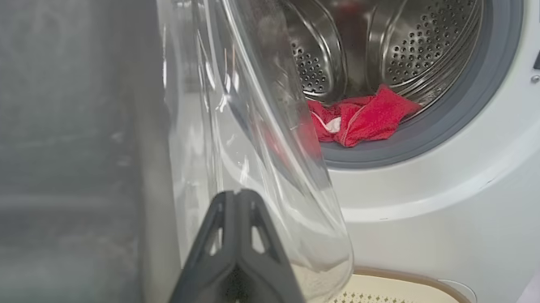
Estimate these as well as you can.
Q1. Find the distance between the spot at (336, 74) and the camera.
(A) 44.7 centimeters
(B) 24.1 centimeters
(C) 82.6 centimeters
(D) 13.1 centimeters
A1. (C) 82.6 centimeters

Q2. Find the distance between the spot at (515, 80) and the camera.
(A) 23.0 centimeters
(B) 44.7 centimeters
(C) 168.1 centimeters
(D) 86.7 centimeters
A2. (B) 44.7 centimeters

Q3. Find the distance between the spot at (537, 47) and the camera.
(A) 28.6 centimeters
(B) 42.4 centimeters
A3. (B) 42.4 centimeters

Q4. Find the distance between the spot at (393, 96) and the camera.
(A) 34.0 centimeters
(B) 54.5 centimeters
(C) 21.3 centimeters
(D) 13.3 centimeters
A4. (B) 54.5 centimeters

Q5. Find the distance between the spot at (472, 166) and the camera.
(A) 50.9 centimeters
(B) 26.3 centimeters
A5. (A) 50.9 centimeters

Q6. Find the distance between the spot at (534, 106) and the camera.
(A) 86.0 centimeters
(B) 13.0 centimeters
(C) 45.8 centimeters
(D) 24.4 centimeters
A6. (C) 45.8 centimeters

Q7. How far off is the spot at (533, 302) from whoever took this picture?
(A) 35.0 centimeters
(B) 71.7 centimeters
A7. (B) 71.7 centimeters

